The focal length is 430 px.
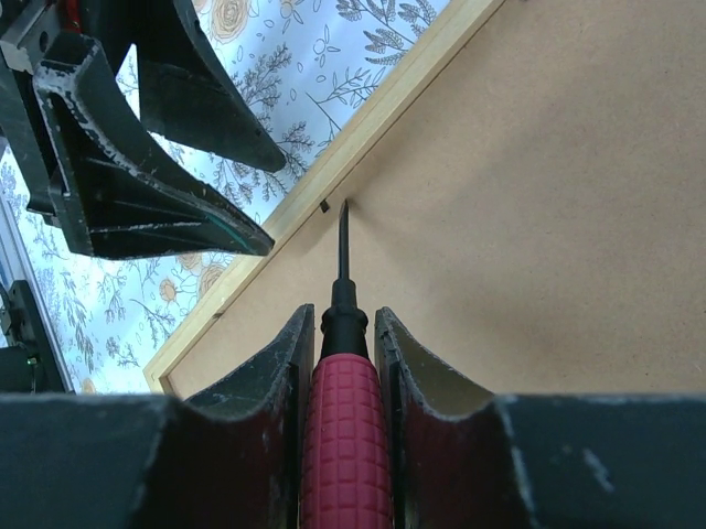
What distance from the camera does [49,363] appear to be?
430 mm

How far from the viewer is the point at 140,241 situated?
19.9 centimetres

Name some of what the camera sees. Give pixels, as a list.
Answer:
- ribbed red-handled screwdriver (344, 441)

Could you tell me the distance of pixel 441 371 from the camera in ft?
0.29

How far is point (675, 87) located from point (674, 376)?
0.10 m

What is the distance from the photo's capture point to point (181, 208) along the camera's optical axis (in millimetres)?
184

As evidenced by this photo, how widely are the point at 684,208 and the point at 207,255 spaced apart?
258mm

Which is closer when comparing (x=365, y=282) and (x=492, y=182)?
(x=492, y=182)

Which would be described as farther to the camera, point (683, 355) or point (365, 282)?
point (365, 282)

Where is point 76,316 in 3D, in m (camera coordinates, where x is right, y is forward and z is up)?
(-0.260, 0.406, -0.048)

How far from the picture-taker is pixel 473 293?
18.3 cm

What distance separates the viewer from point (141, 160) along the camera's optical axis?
0.494ft

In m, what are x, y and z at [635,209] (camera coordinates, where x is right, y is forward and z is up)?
(0.100, 0.150, 0.020)

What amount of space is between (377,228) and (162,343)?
0.692 feet

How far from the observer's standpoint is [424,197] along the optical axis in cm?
19.4

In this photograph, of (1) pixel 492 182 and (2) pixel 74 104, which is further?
(1) pixel 492 182

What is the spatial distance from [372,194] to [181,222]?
8.9cm

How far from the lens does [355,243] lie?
0.707ft
